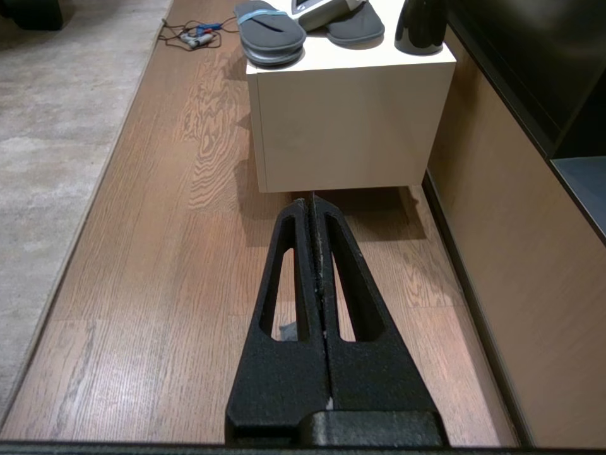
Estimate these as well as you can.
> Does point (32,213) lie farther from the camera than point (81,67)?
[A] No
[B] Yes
A
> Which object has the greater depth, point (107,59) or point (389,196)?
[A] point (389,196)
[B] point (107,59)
B
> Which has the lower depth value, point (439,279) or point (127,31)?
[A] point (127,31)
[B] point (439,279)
B
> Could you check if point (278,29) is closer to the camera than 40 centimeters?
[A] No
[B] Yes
A
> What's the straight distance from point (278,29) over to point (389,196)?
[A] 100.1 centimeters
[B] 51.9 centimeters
B
